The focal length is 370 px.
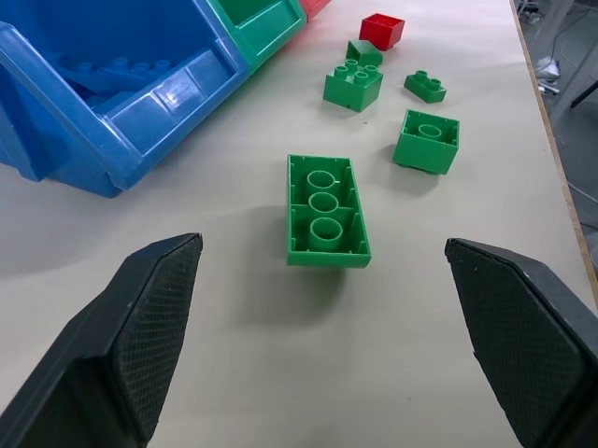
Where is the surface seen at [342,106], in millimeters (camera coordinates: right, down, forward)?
(31, -83, 261)

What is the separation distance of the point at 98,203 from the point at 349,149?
14.0cm

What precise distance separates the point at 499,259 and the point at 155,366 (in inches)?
2.94

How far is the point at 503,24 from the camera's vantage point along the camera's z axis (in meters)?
0.424

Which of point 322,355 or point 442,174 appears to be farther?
point 442,174

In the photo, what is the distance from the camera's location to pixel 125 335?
0.060 metres

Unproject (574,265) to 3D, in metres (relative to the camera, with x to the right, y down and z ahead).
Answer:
(0.130, 0.019, 0.172)

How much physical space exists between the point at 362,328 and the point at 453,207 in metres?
0.092

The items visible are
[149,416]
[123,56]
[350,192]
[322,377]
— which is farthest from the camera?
[123,56]

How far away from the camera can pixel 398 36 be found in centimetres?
34.1

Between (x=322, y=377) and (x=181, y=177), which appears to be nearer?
(x=322, y=377)

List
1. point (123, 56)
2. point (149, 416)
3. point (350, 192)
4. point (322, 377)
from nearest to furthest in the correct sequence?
point (149, 416) → point (322, 377) → point (350, 192) → point (123, 56)

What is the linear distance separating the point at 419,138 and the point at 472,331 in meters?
0.131

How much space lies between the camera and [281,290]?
0.150 m

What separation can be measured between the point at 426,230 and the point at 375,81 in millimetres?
125

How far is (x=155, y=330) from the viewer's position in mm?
71

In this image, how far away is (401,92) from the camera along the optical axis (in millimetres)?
283

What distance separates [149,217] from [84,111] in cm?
5.2

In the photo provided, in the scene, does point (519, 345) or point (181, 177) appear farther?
point (181, 177)

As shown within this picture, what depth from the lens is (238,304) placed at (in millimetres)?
144

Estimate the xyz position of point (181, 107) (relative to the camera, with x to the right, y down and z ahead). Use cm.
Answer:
(-5.4, -5.4, 17.1)

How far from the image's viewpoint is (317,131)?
237 millimetres

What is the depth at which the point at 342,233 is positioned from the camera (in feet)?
0.488
